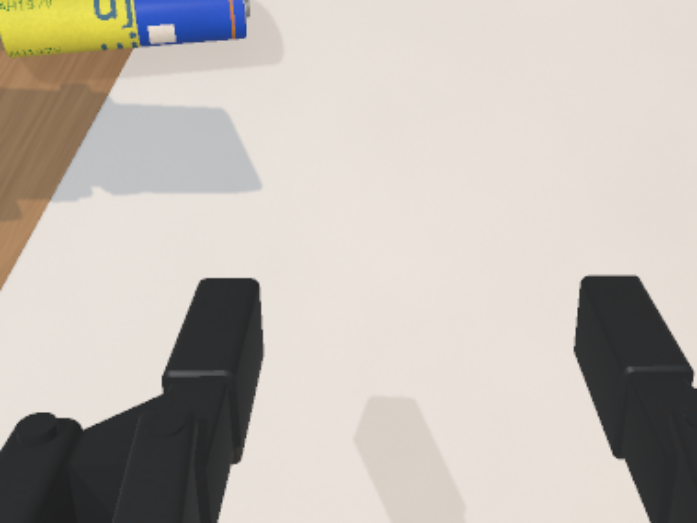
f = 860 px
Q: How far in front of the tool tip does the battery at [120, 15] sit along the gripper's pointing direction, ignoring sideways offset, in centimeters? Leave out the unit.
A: 5.8
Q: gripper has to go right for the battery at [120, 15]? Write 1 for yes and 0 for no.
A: 0
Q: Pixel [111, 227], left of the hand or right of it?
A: left
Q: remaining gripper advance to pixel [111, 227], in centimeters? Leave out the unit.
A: 4.8
